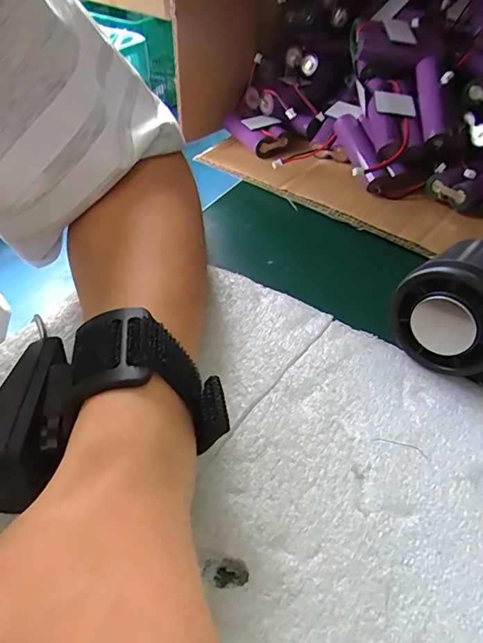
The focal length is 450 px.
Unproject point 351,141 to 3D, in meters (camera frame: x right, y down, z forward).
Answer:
(0.084, -0.137, 0.345)

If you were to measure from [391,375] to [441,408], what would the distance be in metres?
0.027

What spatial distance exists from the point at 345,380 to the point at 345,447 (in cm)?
3.5

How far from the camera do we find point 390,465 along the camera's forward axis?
19.2 cm

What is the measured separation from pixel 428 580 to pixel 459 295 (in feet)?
0.379

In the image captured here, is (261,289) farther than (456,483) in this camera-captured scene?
Yes

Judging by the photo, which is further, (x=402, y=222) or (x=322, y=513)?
(x=402, y=222)

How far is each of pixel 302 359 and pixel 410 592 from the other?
0.108m

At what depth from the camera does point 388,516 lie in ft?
0.586

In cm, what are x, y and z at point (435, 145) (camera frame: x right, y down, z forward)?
(14.2, -12.9, 33.1)

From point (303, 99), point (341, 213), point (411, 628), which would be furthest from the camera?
point (303, 99)

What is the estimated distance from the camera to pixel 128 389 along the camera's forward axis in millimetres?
145

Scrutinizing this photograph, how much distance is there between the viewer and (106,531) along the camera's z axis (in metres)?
0.114

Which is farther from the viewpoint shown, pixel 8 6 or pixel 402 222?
pixel 402 222

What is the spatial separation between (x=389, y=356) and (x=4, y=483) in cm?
18.1

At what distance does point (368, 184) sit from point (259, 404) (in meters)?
0.207

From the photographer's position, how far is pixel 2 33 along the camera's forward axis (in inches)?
6.94

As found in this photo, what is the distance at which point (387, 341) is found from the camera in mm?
242

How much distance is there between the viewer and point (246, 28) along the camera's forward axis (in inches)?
16.59

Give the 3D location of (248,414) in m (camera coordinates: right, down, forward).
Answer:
(0.003, 0.043, 0.208)

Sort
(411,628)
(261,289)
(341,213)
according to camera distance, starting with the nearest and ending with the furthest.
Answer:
(411,628), (261,289), (341,213)

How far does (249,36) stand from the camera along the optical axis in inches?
16.41

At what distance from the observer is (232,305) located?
0.847 ft
